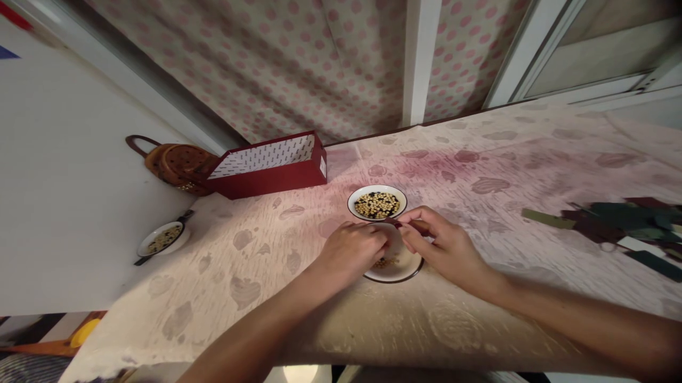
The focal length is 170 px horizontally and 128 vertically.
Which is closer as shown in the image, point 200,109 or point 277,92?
point 277,92

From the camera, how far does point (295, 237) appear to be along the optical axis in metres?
0.359

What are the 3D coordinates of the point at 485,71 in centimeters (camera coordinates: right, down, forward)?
(49.4, -51.0, 53.9)

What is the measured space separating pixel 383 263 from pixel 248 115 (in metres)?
0.787

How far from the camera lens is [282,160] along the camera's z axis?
614mm

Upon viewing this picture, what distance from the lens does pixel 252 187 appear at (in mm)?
480

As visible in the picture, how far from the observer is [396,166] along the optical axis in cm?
44.3

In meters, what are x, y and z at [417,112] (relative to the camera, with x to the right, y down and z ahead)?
(0.282, -0.343, 0.557)

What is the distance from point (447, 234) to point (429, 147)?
38.9 centimetres

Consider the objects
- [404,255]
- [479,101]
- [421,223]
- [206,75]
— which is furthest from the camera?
[479,101]

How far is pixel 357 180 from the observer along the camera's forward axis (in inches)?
17.50

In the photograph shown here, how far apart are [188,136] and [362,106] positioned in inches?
26.04

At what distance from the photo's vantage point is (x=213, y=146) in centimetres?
65.6

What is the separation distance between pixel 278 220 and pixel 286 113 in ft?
1.832

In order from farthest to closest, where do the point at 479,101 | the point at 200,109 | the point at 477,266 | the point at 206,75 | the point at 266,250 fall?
the point at 200,109
the point at 479,101
the point at 206,75
the point at 266,250
the point at 477,266

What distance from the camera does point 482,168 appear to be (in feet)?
1.211

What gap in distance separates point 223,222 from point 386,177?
466 millimetres

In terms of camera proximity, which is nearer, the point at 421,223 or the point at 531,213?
the point at 421,223

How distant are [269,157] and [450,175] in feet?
1.823

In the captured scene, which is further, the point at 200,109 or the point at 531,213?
the point at 200,109

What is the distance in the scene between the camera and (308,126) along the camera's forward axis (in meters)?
0.706

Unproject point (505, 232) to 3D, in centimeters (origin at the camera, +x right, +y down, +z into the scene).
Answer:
(27.3, 9.1, 26.4)

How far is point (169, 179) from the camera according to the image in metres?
0.501
